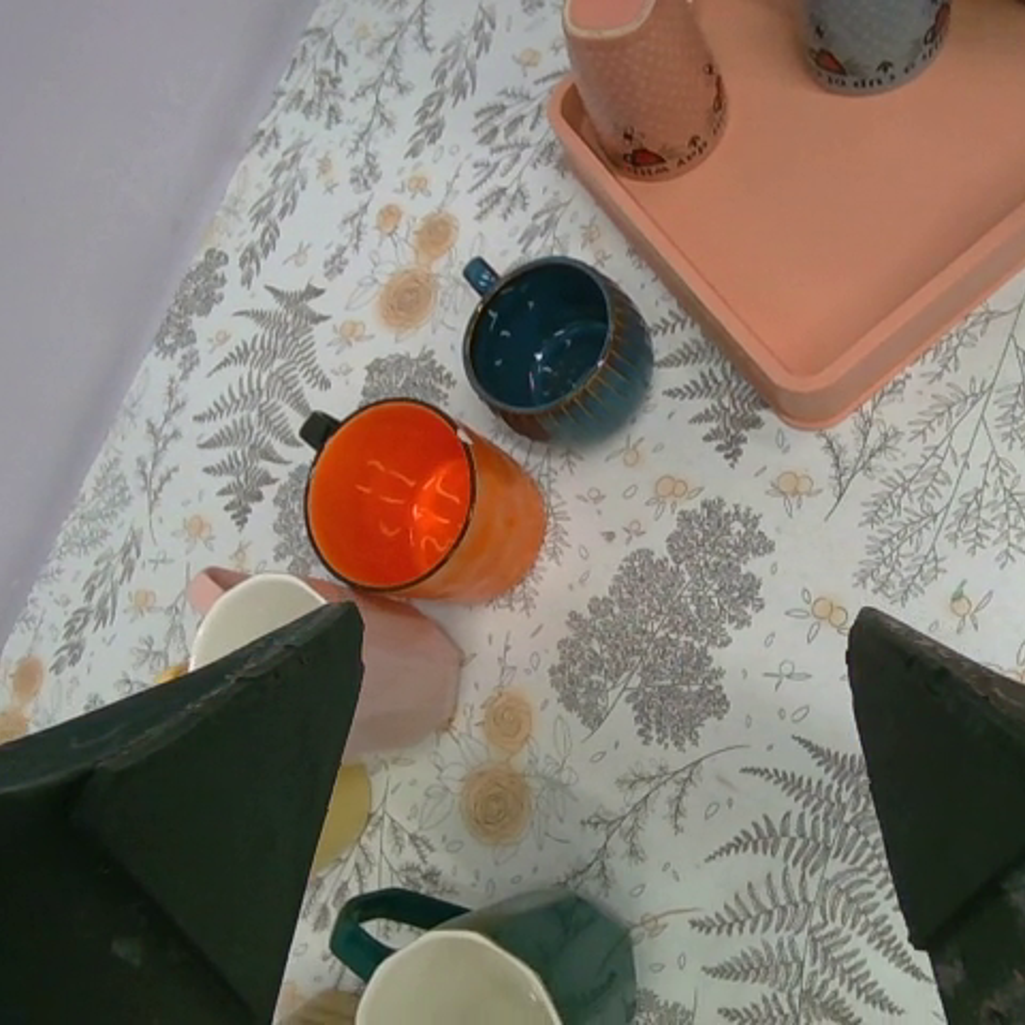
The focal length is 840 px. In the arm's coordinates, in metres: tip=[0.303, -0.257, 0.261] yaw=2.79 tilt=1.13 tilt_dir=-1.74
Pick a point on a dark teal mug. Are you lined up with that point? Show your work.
Dark teal mug: at (537, 959)
Where the gripper would land if it went straight down: (790, 683)
Gap right in the picture ~ -0.078 m
Gap up in the picture ~ -0.100 m
Picture right, in the arm's axes = (cos(yaw), sin(yaw)) = (cos(2.79), sin(2.79)) = (-0.939, 0.344)
Picture up, in the arm's axes = (-sin(yaw), cos(yaw)) = (-0.344, -0.939)
Move = gap right * picture right + gap up * picture up = -0.078 * (-0.939, 0.344) + (-0.100) * (-0.344, -0.939) = (0.108, 0.067) m
Target = tip + move = (0.303, -0.257) + (0.108, 0.067) = (0.411, -0.190) m
Length of the move = sqrt(0.108**2 + 0.067**2) = 0.127 m
Lined up (within 0.02 m)? 0.127 >= 0.02, so no
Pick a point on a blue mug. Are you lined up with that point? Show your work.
Blue mug: at (556, 340)
Where the gripper would land if it went straight down: (790, 683)
Gap right in the picture ~ -0.114 m
Gap up in the picture ~ 0.177 m
Picture right, in the arm's axes = (cos(yaw), sin(yaw)) = (cos(2.79), sin(2.79)) = (-0.939, 0.344)
Picture up, in the arm's axes = (-sin(yaw), cos(yaw)) = (-0.344, -0.939)
Move = gap right * picture right + gap up * picture up = -0.114 * (-0.939, 0.344) + 0.177 * (-0.344, -0.939) = (0.046, -0.205) m
Target = tip + move = (0.303, -0.257) + (0.046, -0.205) = (0.349, -0.462) m
Length of the move = sqrt(0.046**2 + (-0.205)**2) = 0.210 m
Lined up (within 0.02 m)? 0.210 >= 0.02, so no
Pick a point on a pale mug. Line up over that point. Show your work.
Pale mug: at (408, 692)
Where the gripper would land if it went straight down: (790, 683)
Gap right in the picture ~ -0.154 m
Gap up in the picture ~ -0.007 m
Picture right, in the arm's axes = (cos(yaw), sin(yaw)) = (cos(2.79), sin(2.79)) = (-0.939, 0.344)
Picture up, in the arm's axes = (-sin(yaw), cos(yaw)) = (-0.344, -0.939)
Move = gap right * picture right + gap up * picture up = -0.154 * (-0.939, 0.344) + (-0.007) * (-0.344, -0.939) = (0.147, -0.046) m
Target = tip + move = (0.303, -0.257) + (0.147, -0.046) = (0.450, -0.303) m
Length of the move = sqrt(0.147**2 + (-0.046)**2) = 0.154 m
Lined up before the move (within 0.02 m)? 0.154 >= 0.02, so no
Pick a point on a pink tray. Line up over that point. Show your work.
Pink tray: at (842, 225)
Where the gripper would land if it went straight down: (790, 683)
Gap right in the picture ~ 0.035 m
Gap up in the picture ~ 0.211 m
Picture right, in the arm's axes = (cos(yaw), sin(yaw)) = (cos(2.79), sin(2.79)) = (-0.939, 0.344)
Picture up, in the arm's axes = (-sin(yaw), cos(yaw)) = (-0.344, -0.939)
Move = gap right * picture right + gap up * picture up = 0.035 * (-0.939, 0.344) + 0.211 * (-0.344, -0.939) = (-0.105, -0.186) m
Target = tip + move = (0.303, -0.257) + (-0.105, -0.186) = (0.198, -0.443) m
Length of the move = sqrt((-0.105)**2 + (-0.186)**2) = 0.214 m
Lined up before the move (within 0.02 m)? 0.214 >= 0.02, so no
